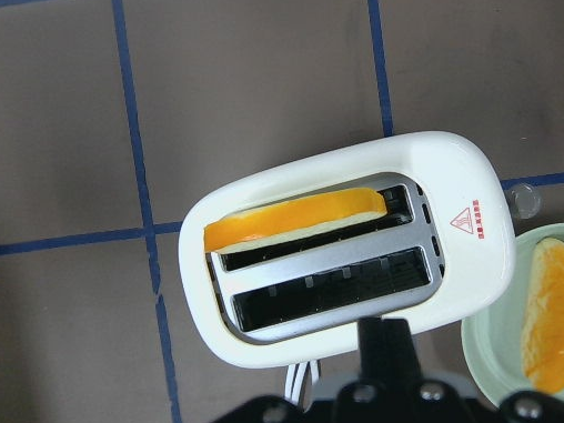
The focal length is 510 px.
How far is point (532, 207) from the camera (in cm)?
35.2
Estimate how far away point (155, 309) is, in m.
0.506
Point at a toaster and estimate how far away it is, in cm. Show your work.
Position in the image: (281, 304)
Opposite edges: (184, 293), (507, 206)
Span in the image = sqrt((507 - 184)^2 + (293 - 206)^2) = 335 px
Actual span ≈ 21.7 cm
Distance = focal length * actual span / span in the image = 510 * 21.7 / 335 = 33.0 cm
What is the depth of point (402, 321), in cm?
15.4
